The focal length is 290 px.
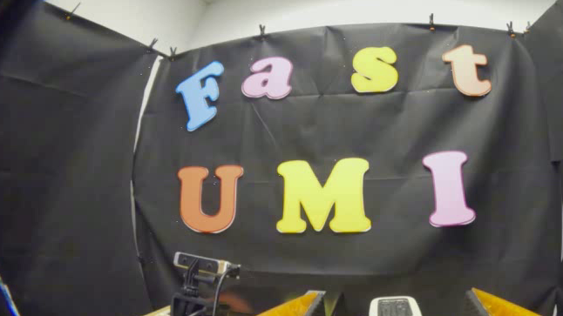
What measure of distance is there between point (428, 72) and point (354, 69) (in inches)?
11.86

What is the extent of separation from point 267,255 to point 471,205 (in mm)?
789

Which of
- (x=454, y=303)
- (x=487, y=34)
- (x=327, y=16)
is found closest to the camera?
(x=454, y=303)

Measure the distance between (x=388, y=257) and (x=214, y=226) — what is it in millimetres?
687

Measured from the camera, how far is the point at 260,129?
3.826ft

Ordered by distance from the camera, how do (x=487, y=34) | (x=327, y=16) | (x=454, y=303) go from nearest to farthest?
(x=454, y=303) → (x=487, y=34) → (x=327, y=16)

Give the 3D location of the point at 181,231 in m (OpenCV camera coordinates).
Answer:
(-0.442, 0.324, 1.097)

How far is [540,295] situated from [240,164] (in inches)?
52.22

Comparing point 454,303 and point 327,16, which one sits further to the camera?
point 327,16

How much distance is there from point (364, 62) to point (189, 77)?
822 millimetres

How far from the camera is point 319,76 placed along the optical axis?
1118mm

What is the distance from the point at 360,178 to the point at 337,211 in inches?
6.26

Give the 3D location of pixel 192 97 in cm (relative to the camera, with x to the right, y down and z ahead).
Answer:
(-43.8, -31.6, 125.1)

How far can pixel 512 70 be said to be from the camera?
2.579 ft

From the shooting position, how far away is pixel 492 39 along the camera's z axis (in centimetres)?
86.2

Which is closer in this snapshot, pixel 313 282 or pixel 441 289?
pixel 441 289

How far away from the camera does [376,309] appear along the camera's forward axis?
0.575m

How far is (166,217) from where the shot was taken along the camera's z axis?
3.640 feet

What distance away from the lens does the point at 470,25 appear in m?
0.932

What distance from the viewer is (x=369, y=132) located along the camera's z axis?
3.288 ft

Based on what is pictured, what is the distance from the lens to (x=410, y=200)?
0.875 meters

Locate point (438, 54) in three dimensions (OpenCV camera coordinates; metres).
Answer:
(0.601, -0.514, 0.956)

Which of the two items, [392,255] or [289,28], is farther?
[289,28]
